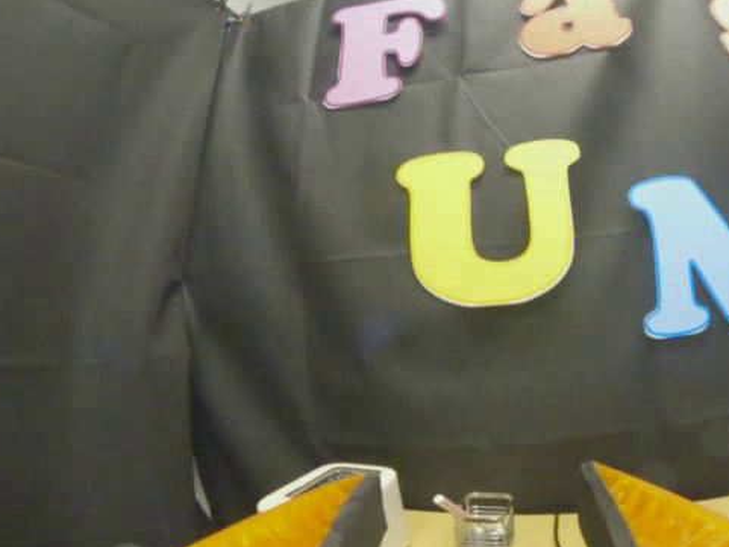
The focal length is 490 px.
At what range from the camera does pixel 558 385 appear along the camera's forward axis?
29.76 inches

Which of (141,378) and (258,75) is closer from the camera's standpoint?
(141,378)

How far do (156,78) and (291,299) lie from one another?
2.328ft

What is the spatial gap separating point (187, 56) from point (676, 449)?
149.1 cm

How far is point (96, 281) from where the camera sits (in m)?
0.87

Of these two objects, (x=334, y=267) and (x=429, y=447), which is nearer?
(x=429, y=447)

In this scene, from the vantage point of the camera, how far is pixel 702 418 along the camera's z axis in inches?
25.01

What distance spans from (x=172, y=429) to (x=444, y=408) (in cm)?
56.8

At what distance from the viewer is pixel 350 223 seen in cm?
94.1

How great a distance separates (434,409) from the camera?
83.5 centimetres

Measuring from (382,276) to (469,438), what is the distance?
37.0 cm

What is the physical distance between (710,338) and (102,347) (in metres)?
1.10

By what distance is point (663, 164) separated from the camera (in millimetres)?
718

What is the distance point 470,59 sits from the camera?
912 mm

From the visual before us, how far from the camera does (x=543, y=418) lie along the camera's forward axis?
29.92 inches

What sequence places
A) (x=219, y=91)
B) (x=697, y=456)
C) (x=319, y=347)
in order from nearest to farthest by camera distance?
1. (x=697, y=456)
2. (x=319, y=347)
3. (x=219, y=91)

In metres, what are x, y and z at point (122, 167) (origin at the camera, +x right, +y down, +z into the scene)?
(-0.549, -0.242, 0.956)

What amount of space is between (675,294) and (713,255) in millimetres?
105

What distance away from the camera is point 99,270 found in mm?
879

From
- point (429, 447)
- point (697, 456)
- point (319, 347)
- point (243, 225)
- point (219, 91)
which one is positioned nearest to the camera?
point (697, 456)

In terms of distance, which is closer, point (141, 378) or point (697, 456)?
point (697, 456)

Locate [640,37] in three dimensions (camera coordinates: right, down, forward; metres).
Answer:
(0.540, -0.556, 0.764)

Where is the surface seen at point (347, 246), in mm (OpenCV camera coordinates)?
(-33, -59, 935)
